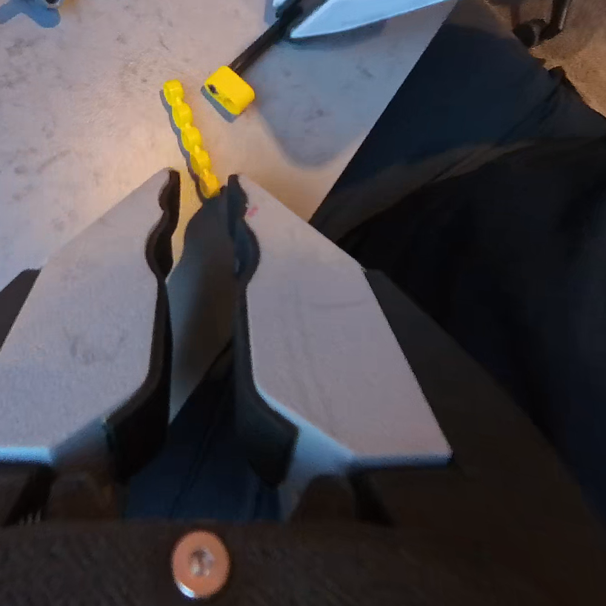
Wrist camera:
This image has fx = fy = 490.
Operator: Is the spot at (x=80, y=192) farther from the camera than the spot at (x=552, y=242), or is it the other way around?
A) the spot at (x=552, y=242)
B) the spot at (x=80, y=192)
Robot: A)
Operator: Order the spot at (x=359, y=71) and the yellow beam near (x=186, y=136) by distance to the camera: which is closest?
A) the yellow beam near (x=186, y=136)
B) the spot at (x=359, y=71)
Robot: A)
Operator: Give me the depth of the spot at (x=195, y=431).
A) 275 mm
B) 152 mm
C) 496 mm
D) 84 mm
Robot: B)
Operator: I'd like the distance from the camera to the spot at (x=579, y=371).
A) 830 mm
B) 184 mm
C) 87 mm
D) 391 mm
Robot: B)
